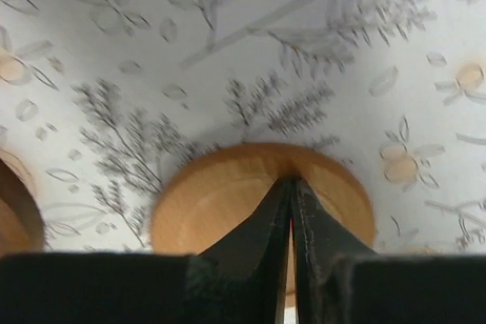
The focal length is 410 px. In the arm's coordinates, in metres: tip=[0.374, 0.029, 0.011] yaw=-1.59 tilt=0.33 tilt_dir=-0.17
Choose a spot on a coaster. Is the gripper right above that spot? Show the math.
Coaster: pixel (218, 190)
Going straight down, the gripper lands at: (290, 174)
Error right in the image ~ -0.027 m
Error up in the image ~ -0.003 m
Image right, in the arm's axes = (cos(yaw), sin(yaw)) = (cos(-1.59), sin(-1.59)) = (-0.019, -1.000)
Image up, in the arm's axes = (-sin(yaw), cos(yaw)) = (1.000, -0.019)
Move = error right * image right + error up * image up = -0.027 * (-0.019, -1.000) + (-0.003) * (1.000, -0.019) = (-0.002, 0.027) m
Goal = tip + move = (0.374, 0.029) + (-0.002, 0.027) = (0.372, 0.056) m
Length of the move = sqrt((-0.002)**2 + 0.027**2) = 0.027 m
Lined up (within 0.02 m)? 0.027 >= 0.02, so no
